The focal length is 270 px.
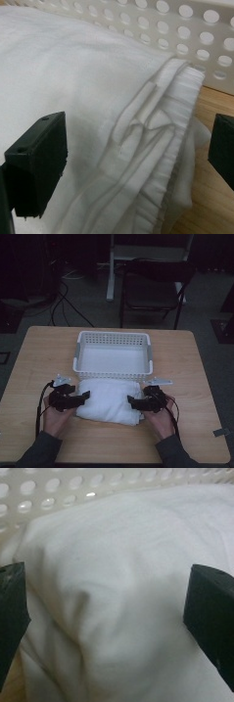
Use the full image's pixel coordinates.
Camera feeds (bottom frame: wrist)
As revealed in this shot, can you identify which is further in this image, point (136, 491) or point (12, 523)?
point (136, 491)

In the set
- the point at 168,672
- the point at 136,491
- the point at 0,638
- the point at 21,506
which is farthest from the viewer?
the point at 136,491

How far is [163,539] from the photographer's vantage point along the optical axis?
147mm

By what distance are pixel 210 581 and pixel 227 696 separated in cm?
4.1

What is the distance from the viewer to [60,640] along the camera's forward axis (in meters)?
0.125

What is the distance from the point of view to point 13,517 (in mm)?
154

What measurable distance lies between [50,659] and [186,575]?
0.254ft

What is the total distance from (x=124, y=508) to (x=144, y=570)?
54mm

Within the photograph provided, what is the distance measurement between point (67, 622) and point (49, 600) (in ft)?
0.056

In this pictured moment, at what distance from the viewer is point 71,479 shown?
0.150 metres

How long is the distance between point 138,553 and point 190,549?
28 mm

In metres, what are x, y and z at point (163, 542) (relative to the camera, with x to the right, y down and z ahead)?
(0.024, -0.022, 0.142)

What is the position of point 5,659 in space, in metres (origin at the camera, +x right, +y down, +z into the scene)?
(-0.034, 0.023, 0.078)

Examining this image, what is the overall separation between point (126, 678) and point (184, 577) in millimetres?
55

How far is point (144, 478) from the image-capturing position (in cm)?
18.5

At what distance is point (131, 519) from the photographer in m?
0.156

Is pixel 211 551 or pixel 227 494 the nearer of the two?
pixel 211 551

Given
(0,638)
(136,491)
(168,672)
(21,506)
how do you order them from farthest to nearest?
(136,491) > (21,506) > (168,672) > (0,638)

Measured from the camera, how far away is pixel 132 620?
0.119 meters

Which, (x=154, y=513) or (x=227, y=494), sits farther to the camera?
(x=227, y=494)

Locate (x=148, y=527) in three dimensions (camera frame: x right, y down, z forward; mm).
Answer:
(17, -33, 154)

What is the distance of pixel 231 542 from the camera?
0.167 m

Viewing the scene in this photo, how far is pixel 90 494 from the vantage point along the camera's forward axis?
0.171 meters
